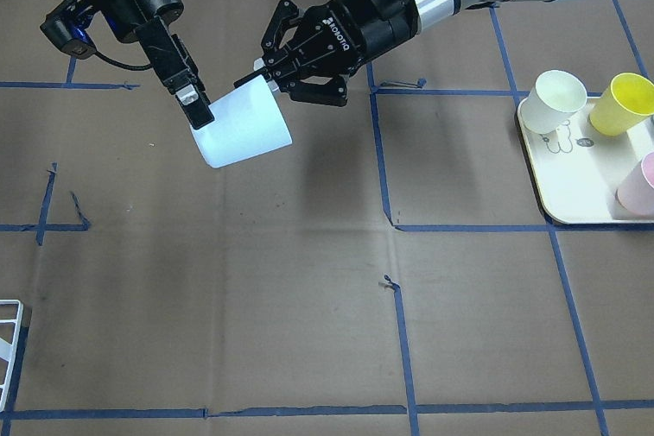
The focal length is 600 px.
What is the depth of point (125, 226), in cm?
84.8
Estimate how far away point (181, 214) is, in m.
0.86
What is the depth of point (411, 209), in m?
0.88
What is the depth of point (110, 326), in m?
0.78
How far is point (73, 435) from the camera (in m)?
0.71
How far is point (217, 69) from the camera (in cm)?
98.8
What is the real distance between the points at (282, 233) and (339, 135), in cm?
18.8
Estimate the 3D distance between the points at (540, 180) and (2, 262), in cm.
78.3
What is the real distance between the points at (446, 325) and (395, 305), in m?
0.07
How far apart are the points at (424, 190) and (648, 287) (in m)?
0.33
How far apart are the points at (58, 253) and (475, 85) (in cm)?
69.8
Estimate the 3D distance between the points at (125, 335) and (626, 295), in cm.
68.3
